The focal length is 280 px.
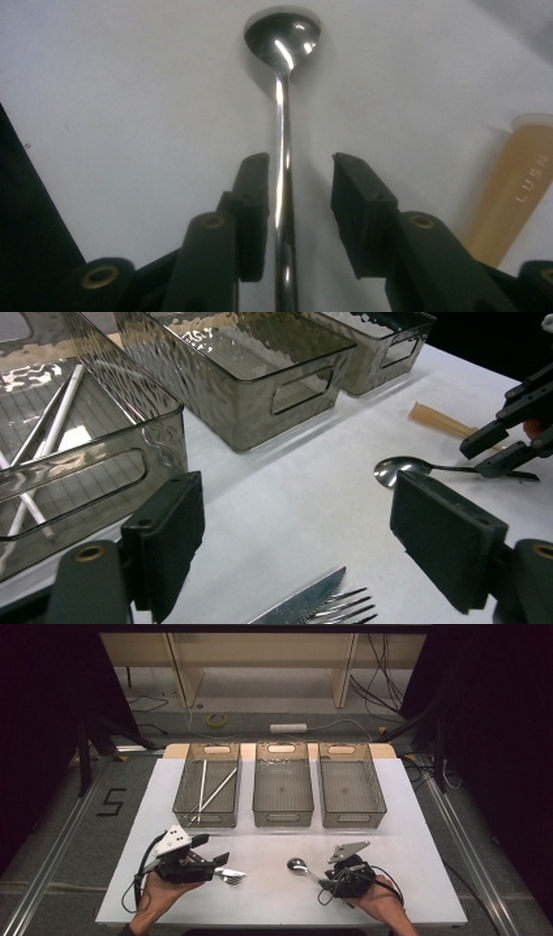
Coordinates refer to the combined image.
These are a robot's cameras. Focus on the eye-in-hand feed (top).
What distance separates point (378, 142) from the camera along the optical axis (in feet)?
0.414

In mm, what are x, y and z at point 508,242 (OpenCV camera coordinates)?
(82, 30, 99)

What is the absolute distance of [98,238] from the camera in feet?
0.407

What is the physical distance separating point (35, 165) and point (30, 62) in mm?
61

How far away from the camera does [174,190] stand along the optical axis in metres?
0.127

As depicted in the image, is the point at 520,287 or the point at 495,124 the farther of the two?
the point at 495,124

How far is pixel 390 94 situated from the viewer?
0.132m

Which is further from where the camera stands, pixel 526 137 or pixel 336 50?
pixel 336 50

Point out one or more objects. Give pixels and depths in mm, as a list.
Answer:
- beige stick [515,189]: 103 mm
- steel spoon [282,39]: 119 mm

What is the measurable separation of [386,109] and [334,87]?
0.086ft

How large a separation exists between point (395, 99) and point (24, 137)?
0.600 ft

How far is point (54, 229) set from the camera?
0.127 meters

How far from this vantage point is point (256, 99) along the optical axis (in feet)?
0.448

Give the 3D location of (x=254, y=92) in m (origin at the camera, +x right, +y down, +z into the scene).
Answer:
(-0.010, -0.031, 0.138)

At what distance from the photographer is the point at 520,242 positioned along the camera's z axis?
110 mm

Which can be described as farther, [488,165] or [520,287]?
[488,165]

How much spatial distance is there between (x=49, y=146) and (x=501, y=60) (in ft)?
0.727

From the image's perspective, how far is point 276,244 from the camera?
0.381ft
